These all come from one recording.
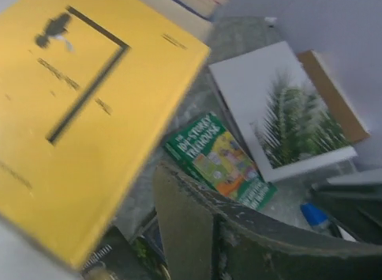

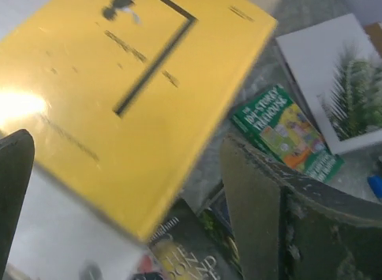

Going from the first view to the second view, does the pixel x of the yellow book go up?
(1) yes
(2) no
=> (1)
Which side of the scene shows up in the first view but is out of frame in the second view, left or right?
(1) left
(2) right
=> (2)
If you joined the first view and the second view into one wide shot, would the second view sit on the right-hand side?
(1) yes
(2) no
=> (2)
